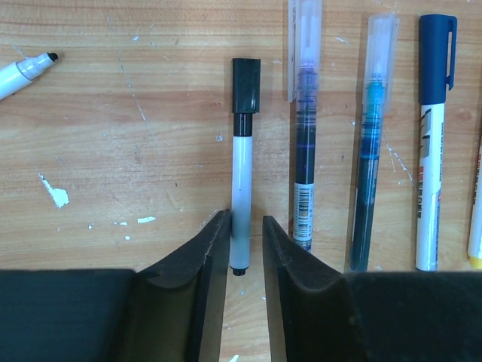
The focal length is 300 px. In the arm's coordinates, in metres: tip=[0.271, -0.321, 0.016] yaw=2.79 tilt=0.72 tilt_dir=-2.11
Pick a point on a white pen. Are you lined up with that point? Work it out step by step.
White pen: pixel (241, 189)
Spot straight below the gripper: (244, 220)
Offset right in the image ≈ -0.002 m
Offset up in the image ≈ 0.016 m
Image right, in the arm's axes = (cos(yaw), sin(yaw)) = (cos(2.79), sin(2.79)) = (-0.939, 0.344)
Image up, in the arm's axes = (-sin(yaw), cos(yaw)) = (-0.344, -0.939)
Move = offset right × image right + offset up × image up = -0.002 × (-0.939, 0.344) + 0.016 × (-0.344, -0.939) = (-0.004, -0.016) m
Goal = tip + move = (0.271, -0.321) + (-0.004, -0.016) = (0.267, -0.337) m
Distance to move = √((-0.004)² + (-0.016)²) = 0.016 m
Lined up (within 0.02 m)? 0.016 < 0.02, so yes
